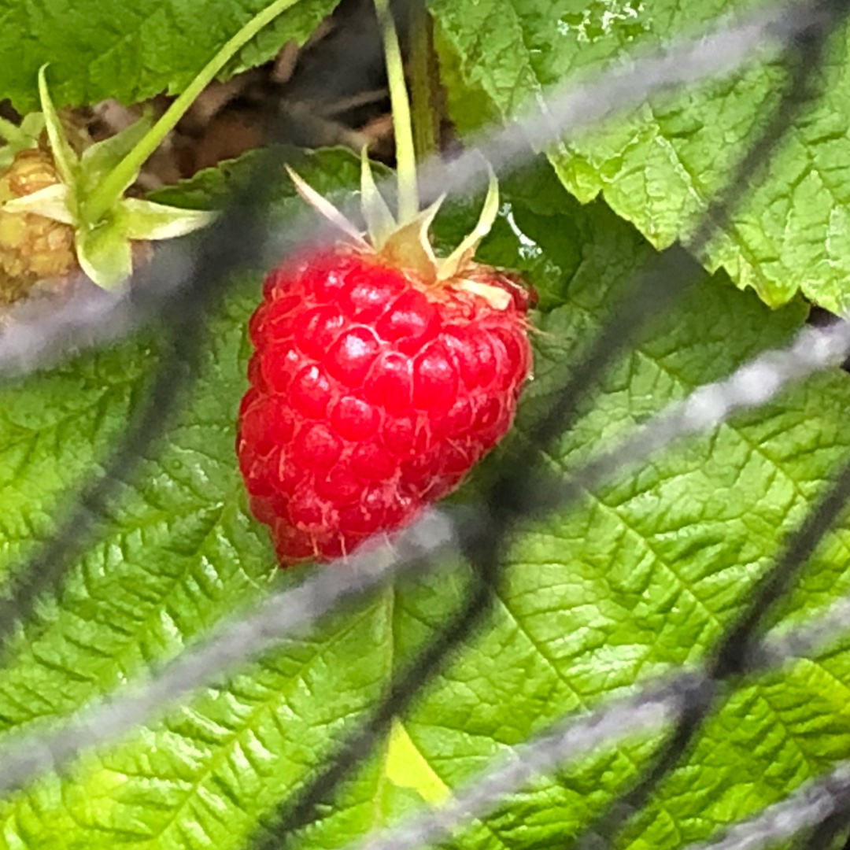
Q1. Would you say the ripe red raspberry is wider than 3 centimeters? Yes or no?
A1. No.

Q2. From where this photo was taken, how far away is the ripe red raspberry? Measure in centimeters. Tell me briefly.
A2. 13.4 centimeters from the camera.

